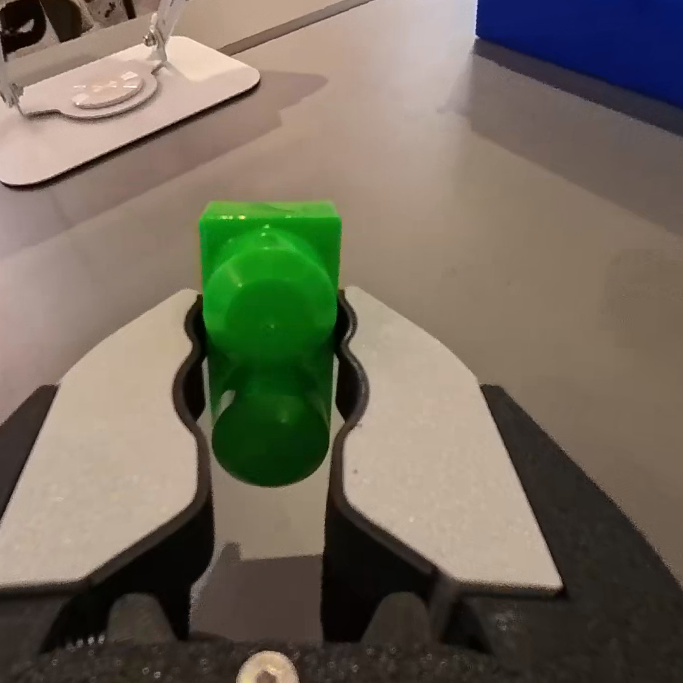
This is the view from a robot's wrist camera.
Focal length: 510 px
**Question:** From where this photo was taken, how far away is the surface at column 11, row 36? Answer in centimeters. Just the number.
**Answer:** 135.3

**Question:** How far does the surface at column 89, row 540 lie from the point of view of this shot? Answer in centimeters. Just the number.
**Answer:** 6.3

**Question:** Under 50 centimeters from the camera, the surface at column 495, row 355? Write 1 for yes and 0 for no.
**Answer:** 1

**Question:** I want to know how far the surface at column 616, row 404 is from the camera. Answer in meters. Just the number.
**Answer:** 0.219

